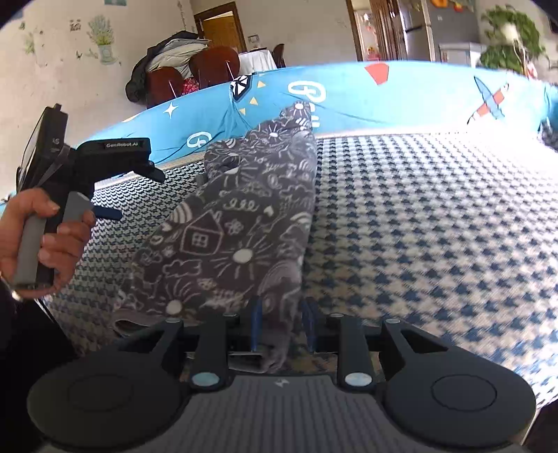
<question>Point (441, 334) is how far from point (289, 185), in cm?</question>
<answer>21.4 cm</answer>
<question>If I'm looking through this camera, how far away is point (184, 240), in cm?</question>
<answer>24.0 cm</answer>
<question>Find the depth of point (173, 54). Report lengths in cm.</question>
<answer>129.0 cm</answer>
